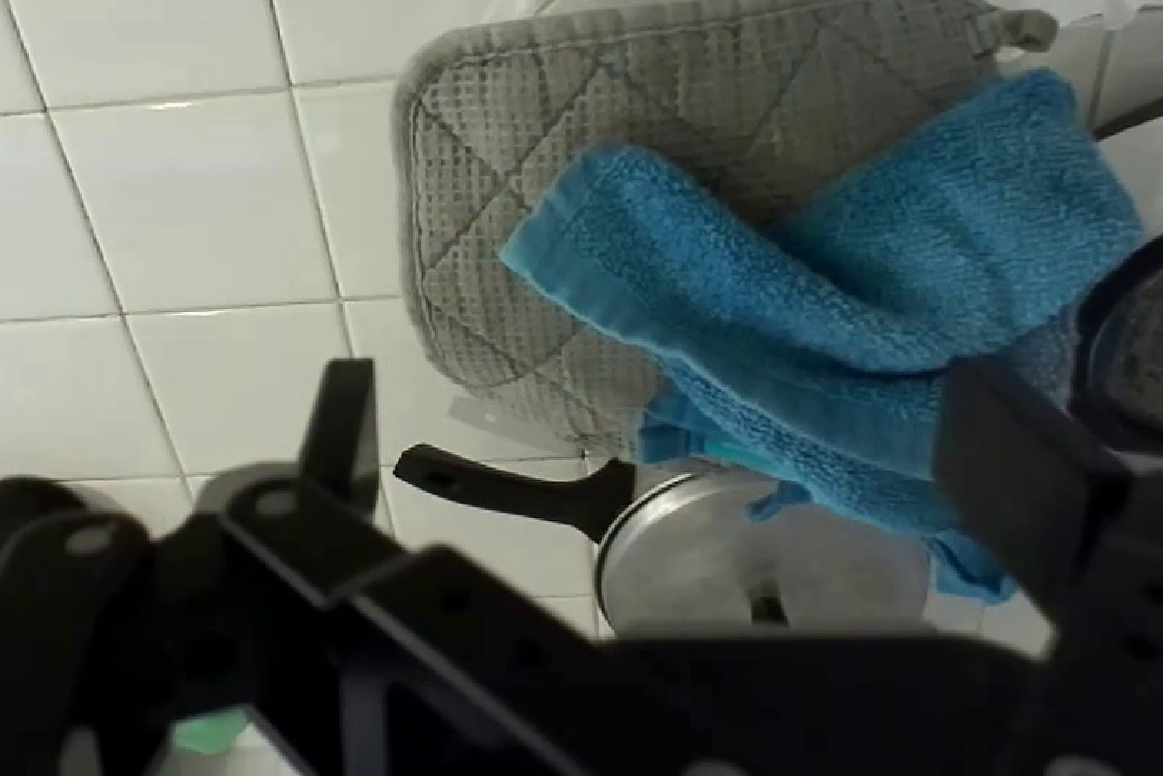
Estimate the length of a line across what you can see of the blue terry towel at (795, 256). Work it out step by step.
True span ≈ 13.7 cm
Edges: (564, 172), (1069, 356)
Span in the image = √((1069 - 564)² + (356 - 172)²) = 537 px
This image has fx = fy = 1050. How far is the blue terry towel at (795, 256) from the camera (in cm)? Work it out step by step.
Depth = focal length × true span / span in the image = 1050 × 13.7 / 537 = 26.8 cm
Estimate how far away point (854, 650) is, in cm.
9.4
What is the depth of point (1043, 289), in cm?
26.5
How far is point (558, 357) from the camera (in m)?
0.339
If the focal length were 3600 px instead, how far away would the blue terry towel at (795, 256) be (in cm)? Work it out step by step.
Depth = focal length × true span / span in the image = 3600 × 13.7 / 537 = 91.8 cm
